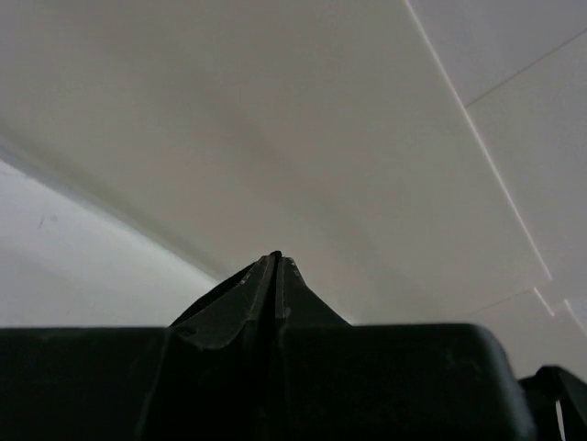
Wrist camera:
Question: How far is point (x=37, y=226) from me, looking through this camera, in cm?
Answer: 49.4

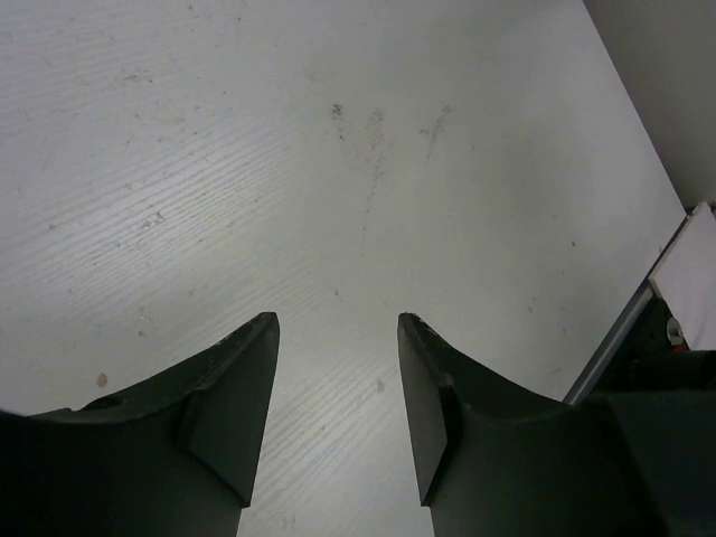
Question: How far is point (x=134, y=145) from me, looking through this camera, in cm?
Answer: 21.0

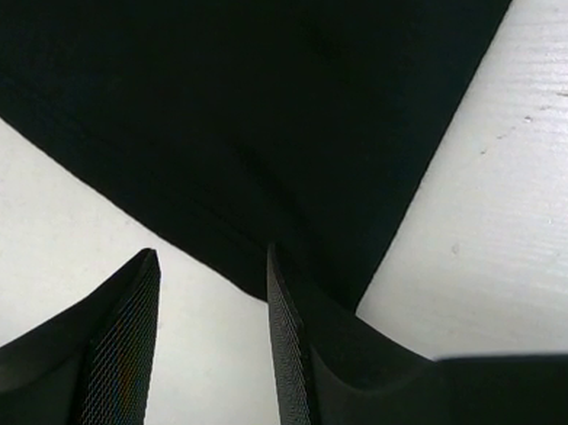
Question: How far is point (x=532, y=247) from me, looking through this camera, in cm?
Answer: 18.5

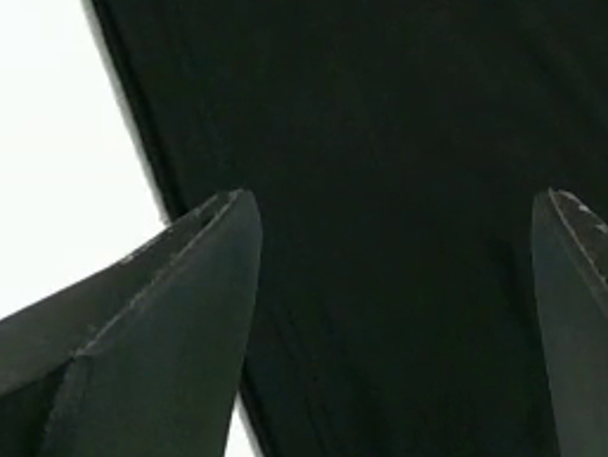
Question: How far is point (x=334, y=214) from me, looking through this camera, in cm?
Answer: 29.7

